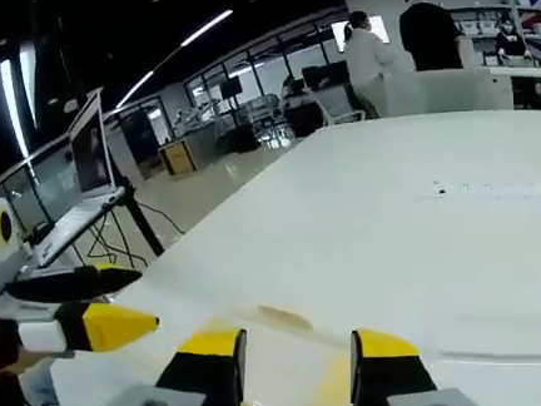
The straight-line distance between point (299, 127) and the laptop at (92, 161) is three hundred fifty-seven centimetres.
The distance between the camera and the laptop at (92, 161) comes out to fifty-five centimetres.
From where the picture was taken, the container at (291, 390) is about eighteen centimetres away.
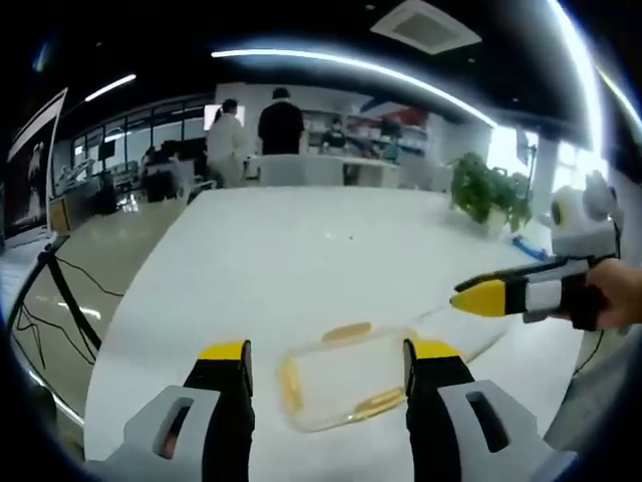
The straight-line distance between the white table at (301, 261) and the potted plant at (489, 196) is sixty-six centimetres.
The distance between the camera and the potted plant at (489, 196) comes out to fifty-seven centimetres.
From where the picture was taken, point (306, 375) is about twenty-one centimetres away.
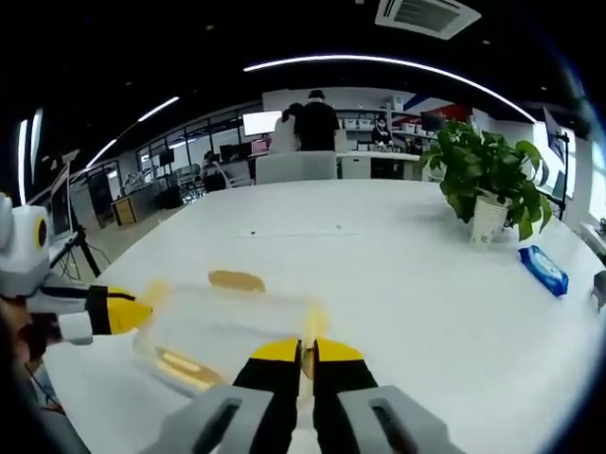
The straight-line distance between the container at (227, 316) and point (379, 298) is twenty-one centimetres.
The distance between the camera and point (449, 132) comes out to thirty-five centimetres.
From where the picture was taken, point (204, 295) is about twenty-eight centimetres away.
